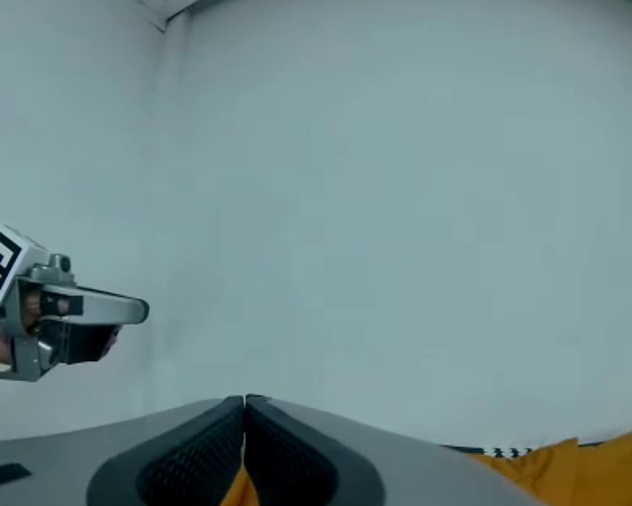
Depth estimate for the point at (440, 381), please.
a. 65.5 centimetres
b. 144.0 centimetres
a
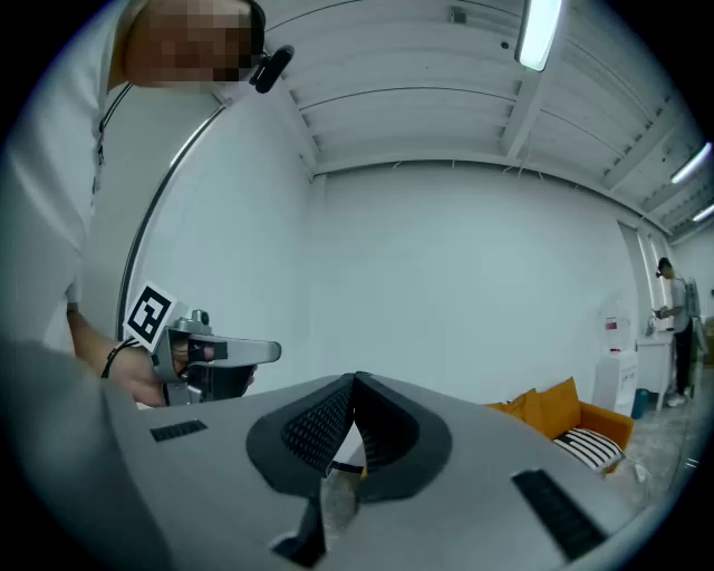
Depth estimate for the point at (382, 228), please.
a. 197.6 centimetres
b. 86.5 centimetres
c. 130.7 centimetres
c
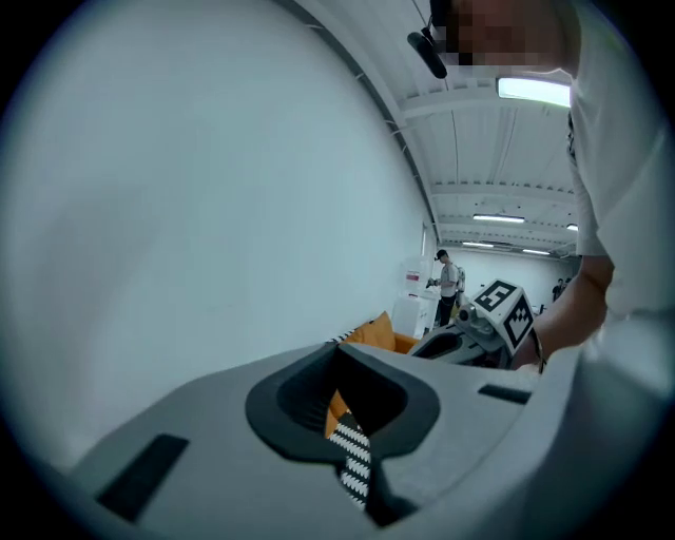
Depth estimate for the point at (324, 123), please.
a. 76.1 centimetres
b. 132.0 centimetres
a
